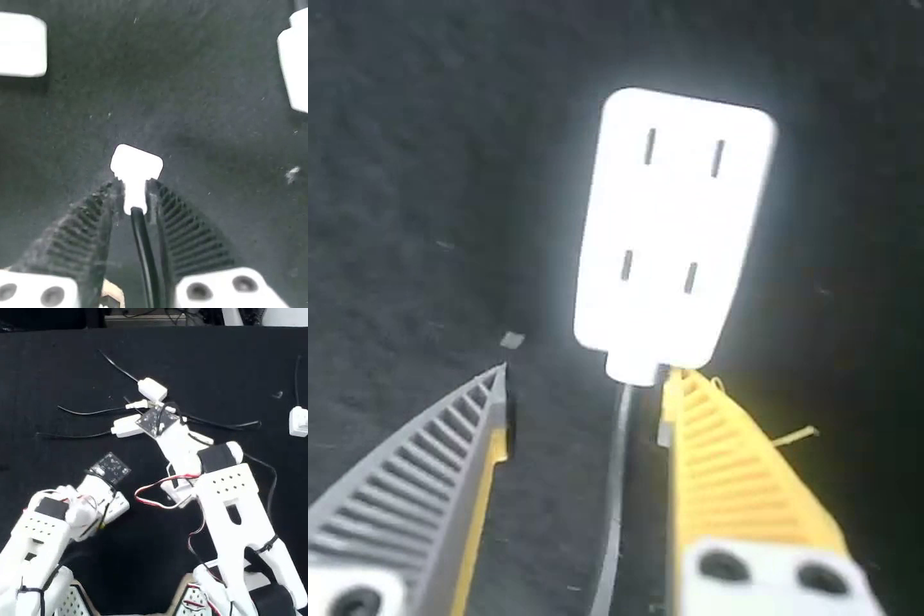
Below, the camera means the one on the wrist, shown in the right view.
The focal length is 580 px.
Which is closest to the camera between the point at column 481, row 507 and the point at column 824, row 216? The point at column 481, row 507
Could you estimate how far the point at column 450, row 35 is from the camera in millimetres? 119 mm
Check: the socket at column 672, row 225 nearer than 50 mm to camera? No
